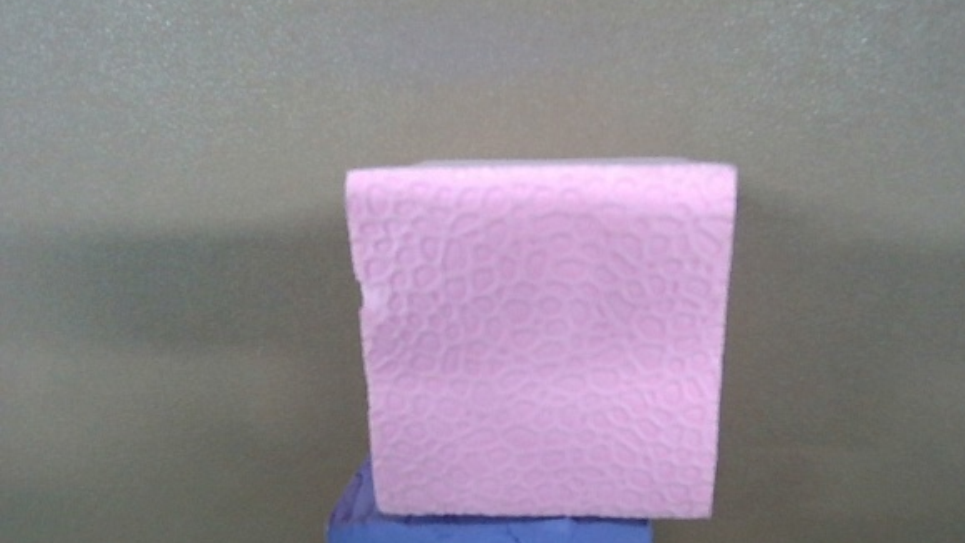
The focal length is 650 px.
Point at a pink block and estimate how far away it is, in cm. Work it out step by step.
Pixel: (545, 300)
Edge pixels: (364, 340), (722, 340)
Span in the image = 722 - 364 = 358 px
Physical span ≈ 5.8 cm
Distance from the camera = focal length * physical span / span in the image = 650 * 5.8 / 358 = 10.5 cm
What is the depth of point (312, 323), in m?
0.169
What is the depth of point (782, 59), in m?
0.144
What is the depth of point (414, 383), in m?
0.108
